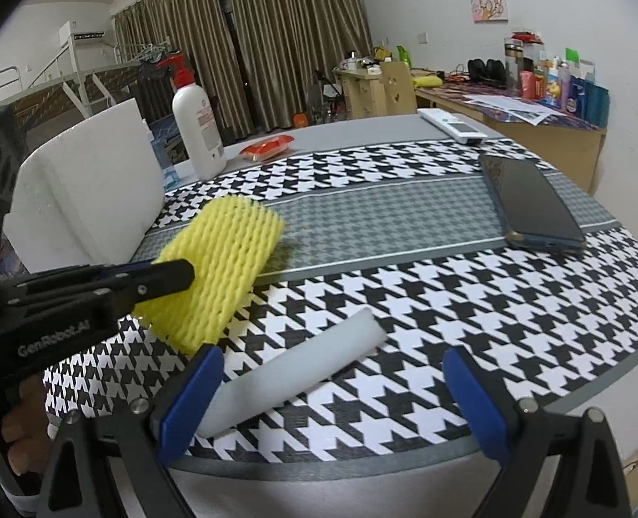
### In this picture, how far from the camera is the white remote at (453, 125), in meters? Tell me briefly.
Depth: 0.349 metres.

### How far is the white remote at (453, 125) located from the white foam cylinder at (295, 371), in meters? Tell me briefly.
Best guess: 0.400 metres.

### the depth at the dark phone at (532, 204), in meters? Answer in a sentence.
The camera is 0.184 metres from the dark phone at (532, 204).

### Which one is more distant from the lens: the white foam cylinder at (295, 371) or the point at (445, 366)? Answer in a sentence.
The white foam cylinder at (295, 371) is the farther one.

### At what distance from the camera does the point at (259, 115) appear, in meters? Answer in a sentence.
It's about 3.410 metres away.

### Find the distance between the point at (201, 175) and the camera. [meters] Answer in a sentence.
The depth is 0.374 metres.

